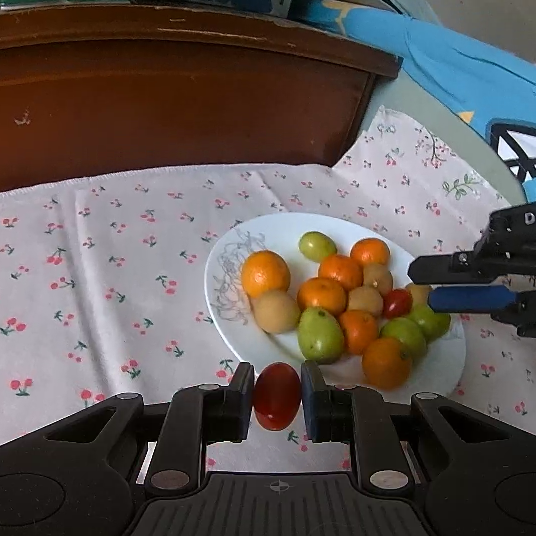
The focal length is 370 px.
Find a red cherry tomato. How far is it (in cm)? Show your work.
Pixel: (277, 397)
Endpoints: (277, 362), (277, 431)
Size in the image = 431 − 362 = 69 px
Real size ≈ 2.6 cm
Distance from the camera = focal length × real size / size in the image = 370 × 2.6 / 69 = 13.9 cm
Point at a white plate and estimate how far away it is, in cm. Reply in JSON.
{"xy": [225, 255], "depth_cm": 26.5}
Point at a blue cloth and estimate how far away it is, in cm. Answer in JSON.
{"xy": [505, 89], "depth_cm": 27.8}
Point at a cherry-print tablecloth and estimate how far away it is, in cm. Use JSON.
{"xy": [29, 285], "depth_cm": 21.2}
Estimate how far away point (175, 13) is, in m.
0.230
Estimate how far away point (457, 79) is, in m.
0.318
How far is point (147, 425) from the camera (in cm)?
8.9
